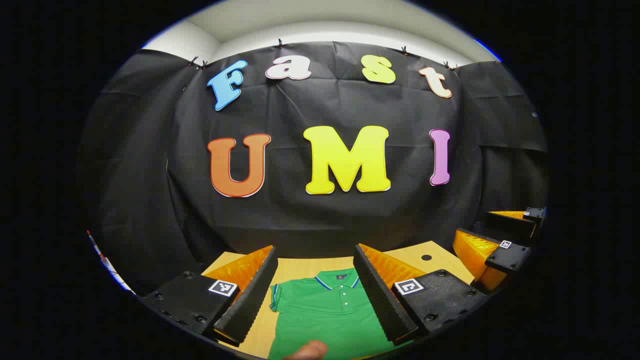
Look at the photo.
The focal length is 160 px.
### Depth reading at the spot at x=240, y=269, in cm?
9.2 centimetres

### How far is the wooden table @ x=299, y=268 from where the picture was taken, in cm?
55.7 centimetres

### Give an estimate of the distance between the spot at x=320, y=199 and the spot at x=355, y=116. Answer in cm.
40.4 centimetres

### Find the distance between the spot at x=387, y=209 and the camera. Answer in cm.
60.4 centimetres

### the depth at the spot at x=355, y=116, in cm?
58.6 centimetres

